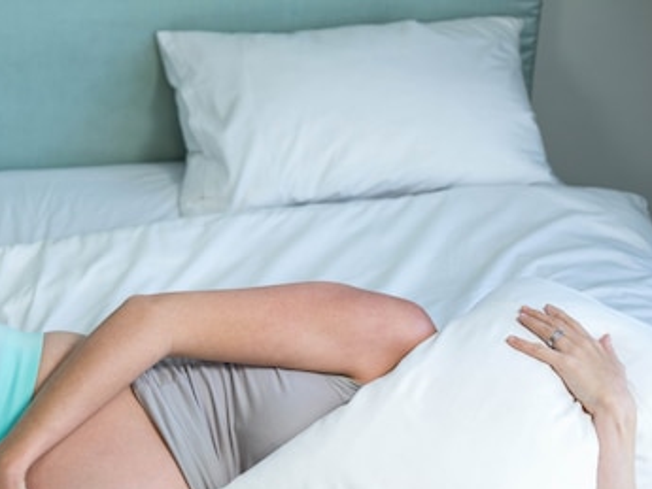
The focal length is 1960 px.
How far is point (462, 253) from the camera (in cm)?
336.1
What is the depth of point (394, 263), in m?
3.34
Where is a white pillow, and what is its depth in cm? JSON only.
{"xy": [352, 112], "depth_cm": 369.7}
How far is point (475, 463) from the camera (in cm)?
232.1
